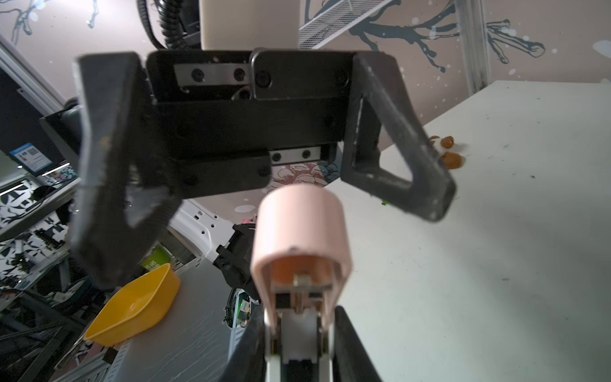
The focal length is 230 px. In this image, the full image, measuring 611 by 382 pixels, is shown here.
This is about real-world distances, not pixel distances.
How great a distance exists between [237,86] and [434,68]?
2.473 feet

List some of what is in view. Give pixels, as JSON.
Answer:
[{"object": "pink stapler", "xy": [301, 230]}]

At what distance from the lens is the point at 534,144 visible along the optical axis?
1.388 feet

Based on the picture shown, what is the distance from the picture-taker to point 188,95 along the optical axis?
0.112m

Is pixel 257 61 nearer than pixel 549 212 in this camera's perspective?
Yes

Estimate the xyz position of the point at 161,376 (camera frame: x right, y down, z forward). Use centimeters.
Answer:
(-28.8, 34.6, 44.5)

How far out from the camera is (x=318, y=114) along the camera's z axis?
0.131 metres

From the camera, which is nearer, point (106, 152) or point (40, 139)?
point (106, 152)

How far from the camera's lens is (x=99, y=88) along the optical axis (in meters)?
0.072

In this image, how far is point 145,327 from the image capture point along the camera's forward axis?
0.562 m

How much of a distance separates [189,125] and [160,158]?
2.2cm

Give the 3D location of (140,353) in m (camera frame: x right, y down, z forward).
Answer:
(-0.389, 0.359, 0.524)

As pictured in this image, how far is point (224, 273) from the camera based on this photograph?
0.390 m

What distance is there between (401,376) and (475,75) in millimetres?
778

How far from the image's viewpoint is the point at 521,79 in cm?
60.1

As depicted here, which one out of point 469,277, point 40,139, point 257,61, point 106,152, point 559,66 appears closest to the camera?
point 106,152

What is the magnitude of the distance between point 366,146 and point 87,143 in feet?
0.375

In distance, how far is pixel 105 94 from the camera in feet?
0.233
